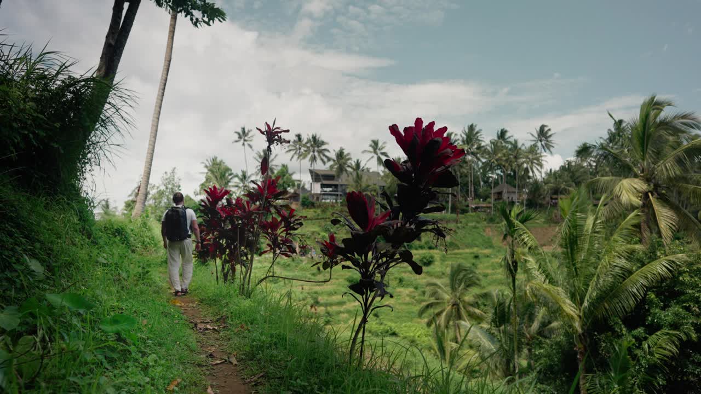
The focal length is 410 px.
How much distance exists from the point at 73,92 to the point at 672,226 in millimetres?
18607

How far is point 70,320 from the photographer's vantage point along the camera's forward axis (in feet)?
7.62

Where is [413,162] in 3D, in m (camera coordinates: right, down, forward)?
(0.39, -0.21, 2.50)

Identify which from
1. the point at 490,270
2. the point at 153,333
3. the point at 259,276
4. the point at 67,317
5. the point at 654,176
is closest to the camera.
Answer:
the point at 67,317

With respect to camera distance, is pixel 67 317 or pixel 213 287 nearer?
pixel 67 317

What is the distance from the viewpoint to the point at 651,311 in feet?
41.3

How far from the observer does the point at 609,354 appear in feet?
44.1

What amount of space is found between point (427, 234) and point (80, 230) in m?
42.5

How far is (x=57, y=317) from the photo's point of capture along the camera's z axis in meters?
2.27

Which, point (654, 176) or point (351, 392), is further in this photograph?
point (654, 176)

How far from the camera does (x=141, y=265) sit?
18.0 ft

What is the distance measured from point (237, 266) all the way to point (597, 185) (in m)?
15.7

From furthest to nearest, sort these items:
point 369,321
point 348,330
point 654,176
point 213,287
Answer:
point 369,321
point 348,330
point 654,176
point 213,287

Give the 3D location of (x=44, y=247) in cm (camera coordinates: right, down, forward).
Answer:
(-233, 39, 308)

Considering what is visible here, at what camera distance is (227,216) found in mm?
6254

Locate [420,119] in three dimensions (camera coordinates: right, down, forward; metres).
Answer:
(0.44, -0.49, 2.54)

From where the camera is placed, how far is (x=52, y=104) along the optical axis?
11.9ft

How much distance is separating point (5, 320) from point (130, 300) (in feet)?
5.93

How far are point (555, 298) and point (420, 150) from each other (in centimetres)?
1191

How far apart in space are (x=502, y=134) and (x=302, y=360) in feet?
215

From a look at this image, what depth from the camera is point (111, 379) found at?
220 cm

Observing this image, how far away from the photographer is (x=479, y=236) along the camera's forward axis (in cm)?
4444

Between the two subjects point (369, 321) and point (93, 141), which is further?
point (369, 321)
